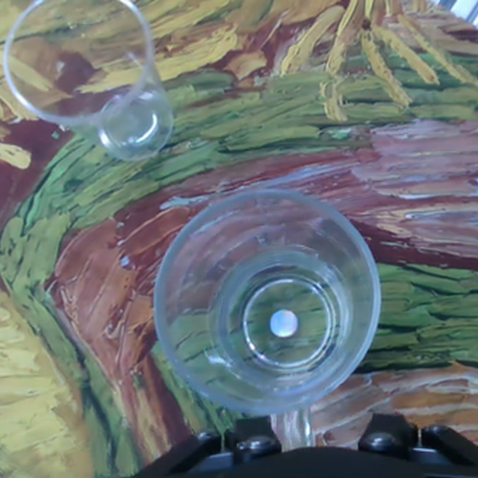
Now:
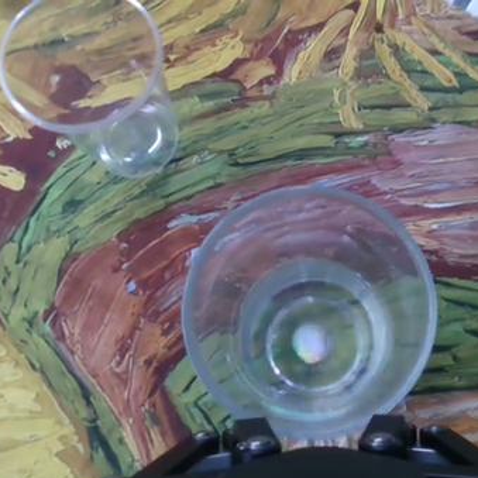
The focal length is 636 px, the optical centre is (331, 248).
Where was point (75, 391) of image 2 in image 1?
[71, 354]
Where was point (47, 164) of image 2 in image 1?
[51, 145]
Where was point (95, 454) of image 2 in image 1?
[87, 412]
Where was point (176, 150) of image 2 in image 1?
[171, 135]
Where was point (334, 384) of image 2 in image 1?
[306, 360]
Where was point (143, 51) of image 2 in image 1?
[143, 40]
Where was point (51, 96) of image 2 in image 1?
[56, 81]
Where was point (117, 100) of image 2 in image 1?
[117, 87]
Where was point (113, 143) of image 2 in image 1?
[112, 127]
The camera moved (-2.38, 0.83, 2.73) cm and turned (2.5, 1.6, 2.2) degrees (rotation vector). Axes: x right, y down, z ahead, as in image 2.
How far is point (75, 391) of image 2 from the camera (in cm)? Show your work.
Match in image 1: (71, 354)
Lens distortion: small
Corrected for the turn = (71, 354) rotated by (-2.5, -1.6, -2.2) degrees = (53, 395)
Shift in x = 53 - 75 = -22 px
Pixels from centre = 53 - 331 = -278 px
Depth = (focal length · move right - pixels from centre · move ahead) / shift = (636 · (-2.38) - (-278) · 2.73) / (-22) = (-1513.68 - (-758.94)) / (-22) = -754.74 / (-22) = 34.3 cm
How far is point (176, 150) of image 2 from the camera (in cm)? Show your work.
Match in image 1: (171, 135)
Lens distortion: small
Corrected for the turn = (171, 135) rotated by (-2.5, -1.6, -2.2) degrees = (149, 169)
Shift in x = 149 - 176 = -27 px
Pixels from centre = 149 - 331 = -182 px
Depth = (focal length · move right - pixels from centre · move ahead) / shift = (636 · (-2.38) - (-182) · 2.73) / (-27) = (-1513.68 - (-496.86)) / (-27) = -1016.82 / (-27) = 37.7 cm
